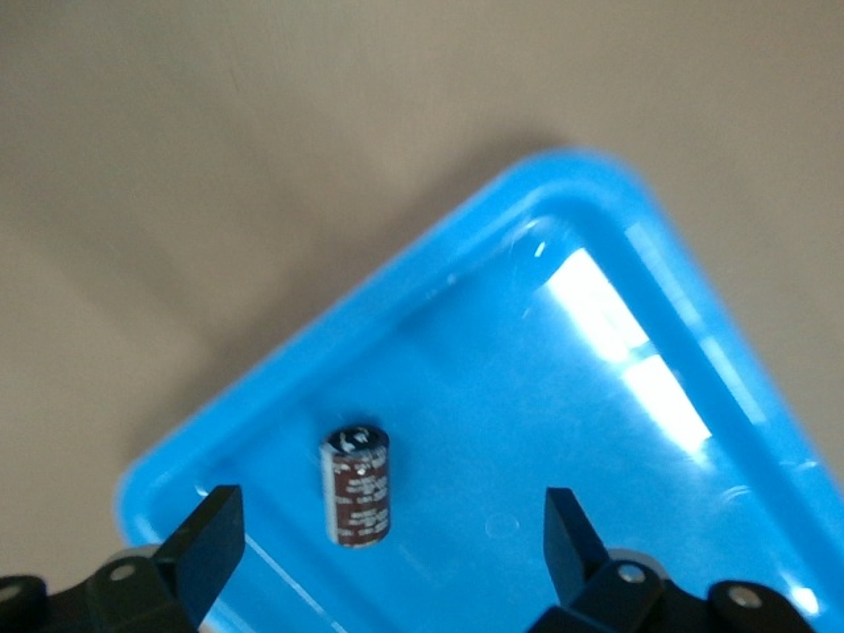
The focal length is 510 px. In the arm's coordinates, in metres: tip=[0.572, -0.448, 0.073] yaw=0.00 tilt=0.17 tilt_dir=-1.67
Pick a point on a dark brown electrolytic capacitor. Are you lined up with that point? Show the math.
Dark brown electrolytic capacitor: at (358, 484)
Spot straight below the gripper: (405, 421)
Gap right in the image ≈ -0.019 m
Gap up in the image ≈ -0.017 m
Image right, in the arm's axes = (cos(yaw), sin(yaw)) = (cos(0.00), sin(0.00)) = (1.000, 0.000)
Image up, in the arm's axes = (-sin(yaw), cos(yaw)) = (0.000, 1.000)
Move = gap right * image right + gap up * image up = -0.019 * (1.000, 0.000) + (-0.017) * (0.000, 1.000) = (-0.019, -0.017) m
Target = tip + move = (0.572, -0.448) + (-0.019, -0.017) = (0.553, -0.465) m
Length of the move = sqrt((-0.019)^2 + (-0.017)^2) = 0.025 m
Lined up (within 0.02 m)? 0.025 >= 0.02, so no
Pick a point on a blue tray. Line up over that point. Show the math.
Blue tray: at (553, 383)
Spot straight below the gripper: (405, 421)
Gap right in the image ≈ 0.065 m
Gap up in the image ≈ 0.018 m
Image right, in the arm's axes = (cos(yaw), sin(yaw)) = (cos(0.00), sin(0.00)) = (1.000, 0.000)
Image up, in the arm's axes = (-sin(yaw), cos(yaw)) = (0.000, 1.000)
Move = gap right * image right + gap up * image up = 0.065 * (1.000, 0.000) + 0.018 * (0.000, 1.000) = (0.065, 0.018) m
Target = tip + move = (0.572, -0.448) + (0.065, 0.018) = (0.637, -0.430) m
Length of the move = sqrt(0.065^2 + 0.018^2) = 0.067 m
Already lined up (within 0.02 m)? 0.067 >= 0.02, so no
